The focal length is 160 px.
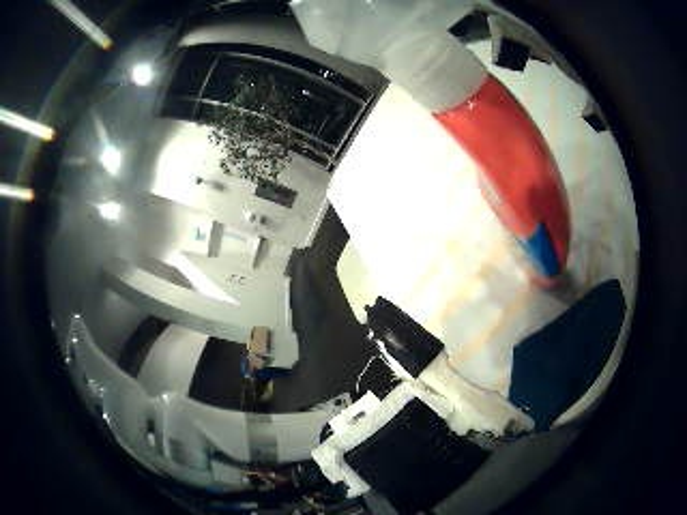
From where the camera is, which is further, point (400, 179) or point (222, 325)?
point (222, 325)

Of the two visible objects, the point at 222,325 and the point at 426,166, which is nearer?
the point at 426,166

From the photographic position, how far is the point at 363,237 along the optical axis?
1.586ft

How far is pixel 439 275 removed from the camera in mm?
242

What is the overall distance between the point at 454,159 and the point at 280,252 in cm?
374.0

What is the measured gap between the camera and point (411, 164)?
383mm

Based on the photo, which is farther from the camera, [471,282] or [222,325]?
[222,325]

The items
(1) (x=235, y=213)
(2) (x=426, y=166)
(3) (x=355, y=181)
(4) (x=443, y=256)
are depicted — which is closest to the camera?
(4) (x=443, y=256)

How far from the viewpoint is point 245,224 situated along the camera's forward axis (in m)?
2.874

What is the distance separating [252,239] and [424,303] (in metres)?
3.659

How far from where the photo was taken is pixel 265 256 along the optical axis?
3.535 metres

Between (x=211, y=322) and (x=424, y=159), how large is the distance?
3.100 m

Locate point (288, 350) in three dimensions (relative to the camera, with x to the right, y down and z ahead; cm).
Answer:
(-81.3, 145.3, 216.9)

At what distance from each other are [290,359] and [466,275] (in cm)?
258.7

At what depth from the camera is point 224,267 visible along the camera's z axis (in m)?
3.150

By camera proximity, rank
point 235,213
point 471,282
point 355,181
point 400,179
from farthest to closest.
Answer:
point 235,213
point 355,181
point 400,179
point 471,282

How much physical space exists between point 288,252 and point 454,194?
12.221 feet

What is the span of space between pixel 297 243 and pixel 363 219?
305.6 cm

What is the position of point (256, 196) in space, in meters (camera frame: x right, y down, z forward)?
(-1.523, -1.007, 2.603)

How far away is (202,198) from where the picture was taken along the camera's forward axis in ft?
7.675

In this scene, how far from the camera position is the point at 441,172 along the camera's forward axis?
0.286m

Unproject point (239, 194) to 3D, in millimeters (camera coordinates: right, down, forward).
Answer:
(-1849, -1059, 2535)

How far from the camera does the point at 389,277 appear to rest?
344 mm
